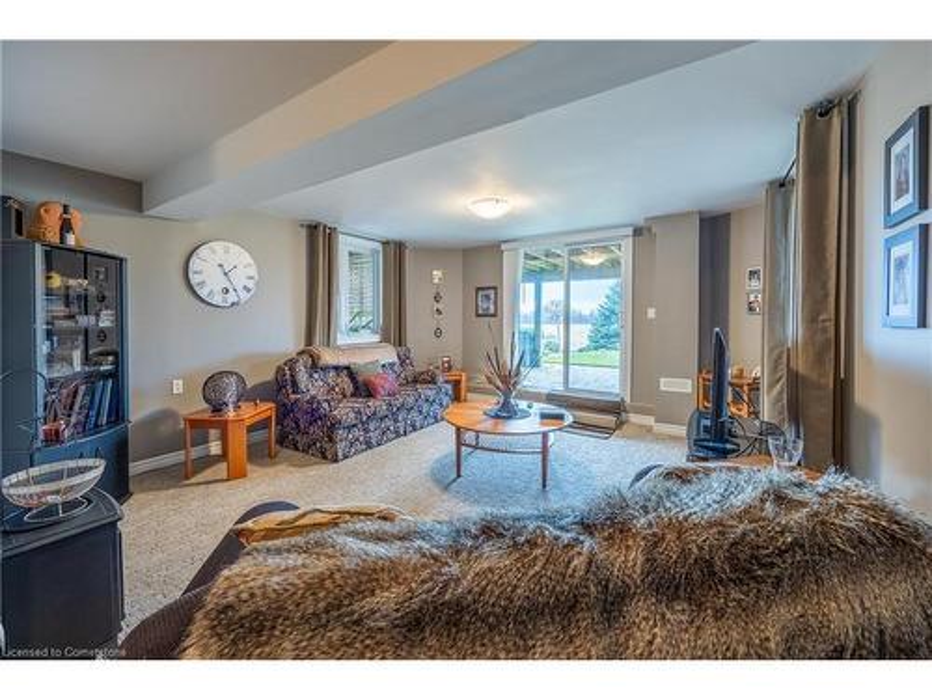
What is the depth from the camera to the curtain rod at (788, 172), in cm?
293.8
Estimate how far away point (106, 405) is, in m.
2.777
